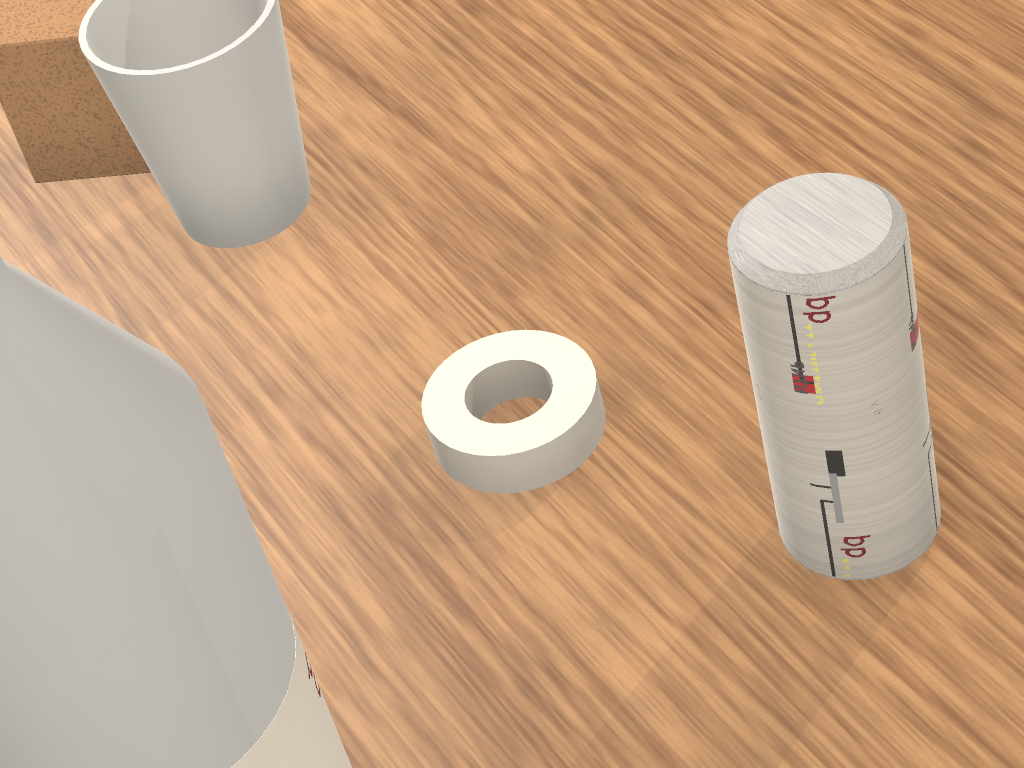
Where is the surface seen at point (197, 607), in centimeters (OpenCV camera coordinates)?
(-7.1, 5.1, 54.3)

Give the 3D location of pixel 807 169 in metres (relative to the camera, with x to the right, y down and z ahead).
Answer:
(0.115, -0.083, 0.931)

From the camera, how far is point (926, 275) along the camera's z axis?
87.5 centimetres

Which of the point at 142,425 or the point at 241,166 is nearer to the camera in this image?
the point at 142,425

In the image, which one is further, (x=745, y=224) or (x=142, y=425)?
(x=745, y=224)

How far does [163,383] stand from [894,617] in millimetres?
310

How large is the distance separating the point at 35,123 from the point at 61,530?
1.707 ft

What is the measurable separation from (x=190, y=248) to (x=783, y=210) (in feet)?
1.108

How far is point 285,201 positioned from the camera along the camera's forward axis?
96.2 centimetres

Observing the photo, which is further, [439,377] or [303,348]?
[303,348]

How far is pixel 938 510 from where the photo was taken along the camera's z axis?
77.8cm

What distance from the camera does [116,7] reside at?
94.5 cm

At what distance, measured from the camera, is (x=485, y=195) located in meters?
0.960

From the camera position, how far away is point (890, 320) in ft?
2.308

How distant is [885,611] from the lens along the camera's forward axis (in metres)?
0.766

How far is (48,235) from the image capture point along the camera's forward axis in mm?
999

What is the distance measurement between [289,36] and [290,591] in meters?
0.334
